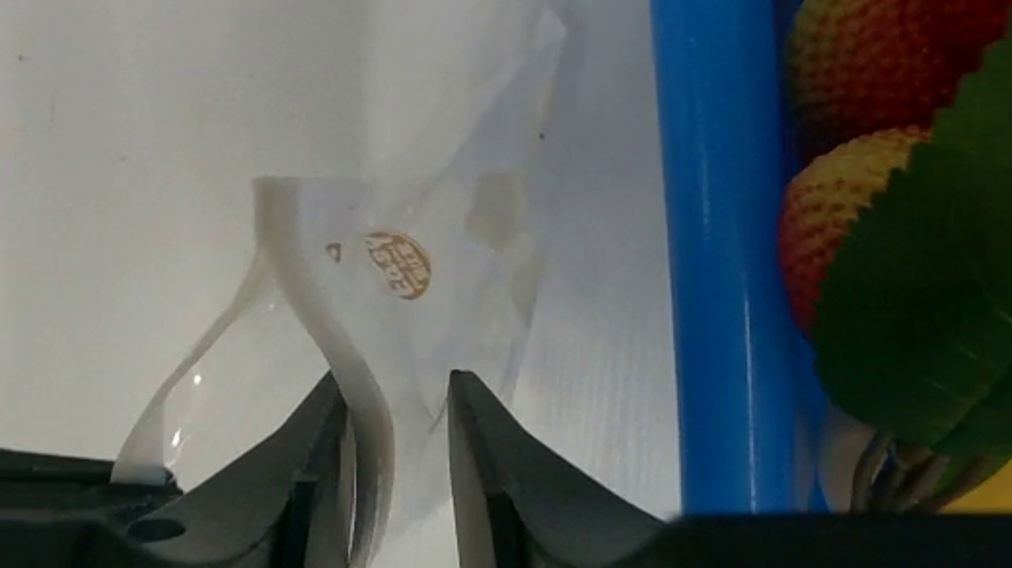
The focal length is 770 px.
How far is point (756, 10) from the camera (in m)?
0.119
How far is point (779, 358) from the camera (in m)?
0.123
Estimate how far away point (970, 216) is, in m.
0.078
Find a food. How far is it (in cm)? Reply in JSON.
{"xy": [865, 67], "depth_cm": 10.9}
